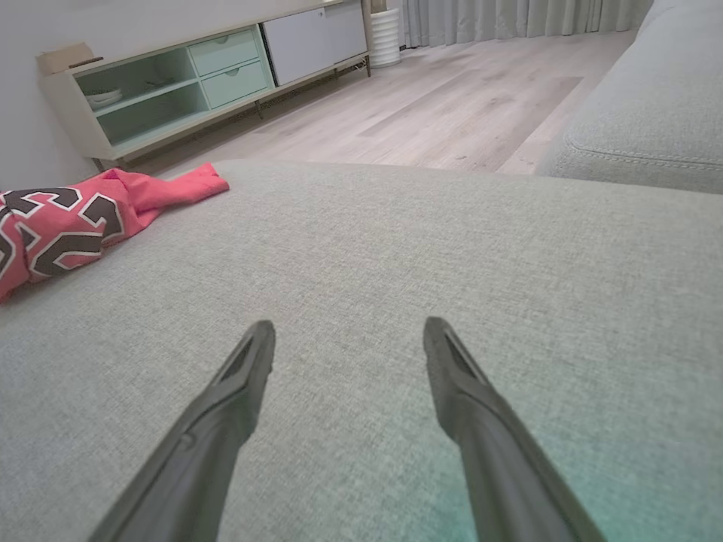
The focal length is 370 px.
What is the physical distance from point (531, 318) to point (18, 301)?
333mm

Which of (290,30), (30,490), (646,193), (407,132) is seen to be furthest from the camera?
(290,30)

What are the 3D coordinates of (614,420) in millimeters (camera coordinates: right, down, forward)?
(76, 45, 109)

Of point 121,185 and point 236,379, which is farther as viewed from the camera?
point 121,185

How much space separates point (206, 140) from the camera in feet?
7.112

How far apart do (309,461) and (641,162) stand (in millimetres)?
419

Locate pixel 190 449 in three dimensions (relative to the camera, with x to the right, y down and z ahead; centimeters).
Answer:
(-3.1, 3.2, 6.3)

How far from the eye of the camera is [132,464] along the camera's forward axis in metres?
0.127

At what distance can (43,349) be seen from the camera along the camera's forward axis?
0.648ft

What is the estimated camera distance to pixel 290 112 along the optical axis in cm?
235.4

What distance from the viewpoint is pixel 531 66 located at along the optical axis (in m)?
2.201

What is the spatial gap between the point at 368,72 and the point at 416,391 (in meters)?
3.063

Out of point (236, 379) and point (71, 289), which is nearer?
point (236, 379)

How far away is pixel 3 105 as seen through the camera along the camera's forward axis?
1.510 m

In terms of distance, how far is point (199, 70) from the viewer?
5.952 ft

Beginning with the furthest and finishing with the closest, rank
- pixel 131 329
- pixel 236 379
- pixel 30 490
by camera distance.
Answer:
pixel 131 329 > pixel 30 490 > pixel 236 379

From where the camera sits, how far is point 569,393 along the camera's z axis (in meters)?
0.119

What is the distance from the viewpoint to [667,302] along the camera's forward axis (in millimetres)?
144

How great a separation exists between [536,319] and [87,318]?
243 mm

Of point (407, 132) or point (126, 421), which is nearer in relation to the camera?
point (126, 421)

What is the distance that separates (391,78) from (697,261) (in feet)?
9.127

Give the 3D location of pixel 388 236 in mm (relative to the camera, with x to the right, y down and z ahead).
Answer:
(16, -20, 222)

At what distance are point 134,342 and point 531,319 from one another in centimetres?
18.9
